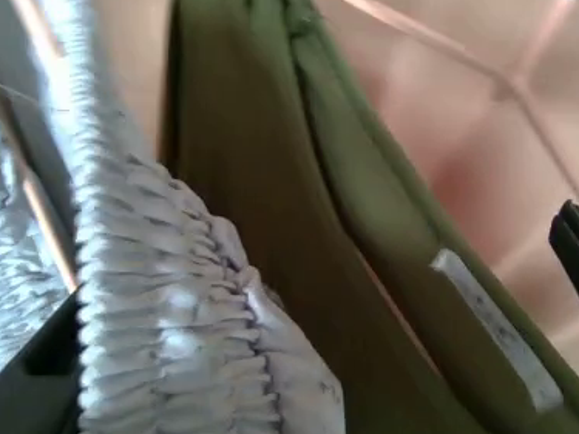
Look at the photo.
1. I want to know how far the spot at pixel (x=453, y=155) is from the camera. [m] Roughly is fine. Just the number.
0.58
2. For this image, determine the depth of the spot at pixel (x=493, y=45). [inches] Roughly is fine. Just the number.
17
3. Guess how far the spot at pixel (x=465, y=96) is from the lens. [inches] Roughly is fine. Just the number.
20
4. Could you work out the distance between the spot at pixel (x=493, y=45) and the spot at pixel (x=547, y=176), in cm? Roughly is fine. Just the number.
21
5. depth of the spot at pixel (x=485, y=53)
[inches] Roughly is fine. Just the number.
18
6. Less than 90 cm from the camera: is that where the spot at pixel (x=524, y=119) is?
Yes.
